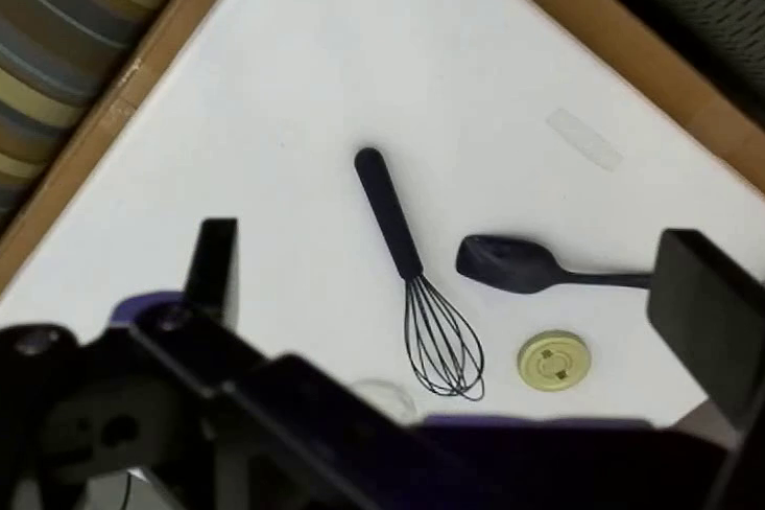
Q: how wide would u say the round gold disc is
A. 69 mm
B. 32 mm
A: A
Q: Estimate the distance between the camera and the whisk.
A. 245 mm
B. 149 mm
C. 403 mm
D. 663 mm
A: D
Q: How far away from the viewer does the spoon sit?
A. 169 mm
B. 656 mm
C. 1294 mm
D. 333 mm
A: B
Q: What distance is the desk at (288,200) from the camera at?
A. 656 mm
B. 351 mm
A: A
